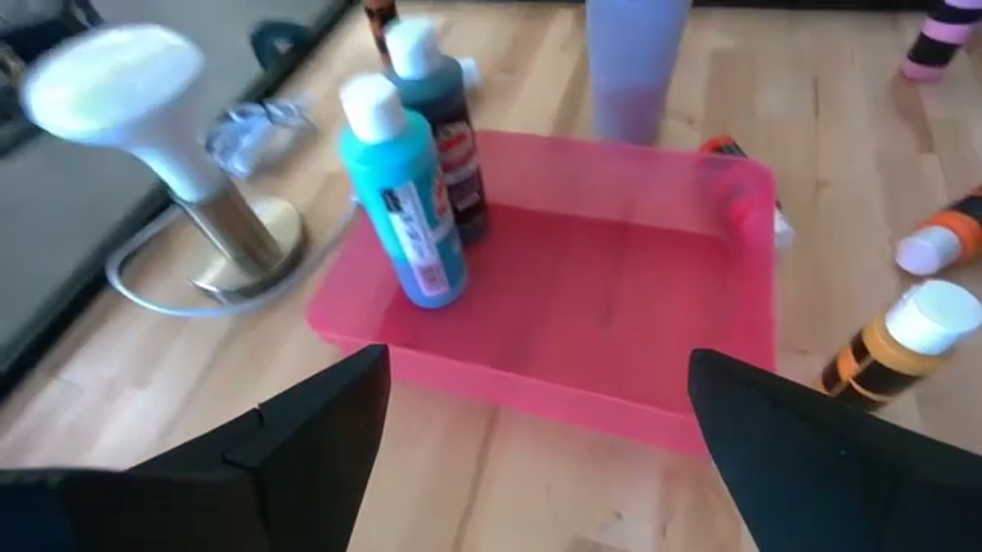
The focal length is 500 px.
Q1. Can you estimate how wide the white cap at (370,94) actually is?
A1. 1 inch

Q2. Camera distance of the white cap at (370,94)?
(A) 30 inches (B) 9 inches (C) 14 inches (D) 20 inches
A2. (B)

